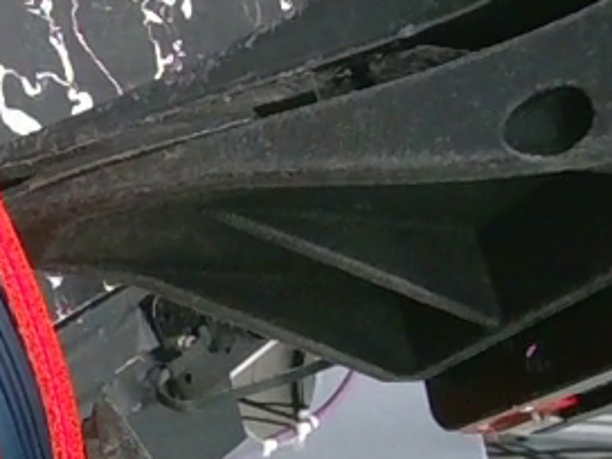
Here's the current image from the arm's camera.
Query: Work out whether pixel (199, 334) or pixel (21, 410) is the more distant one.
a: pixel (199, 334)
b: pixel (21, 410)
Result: a
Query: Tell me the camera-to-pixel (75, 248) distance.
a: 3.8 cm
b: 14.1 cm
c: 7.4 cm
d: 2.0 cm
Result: b
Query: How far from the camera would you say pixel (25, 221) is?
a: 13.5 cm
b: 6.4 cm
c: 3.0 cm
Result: a
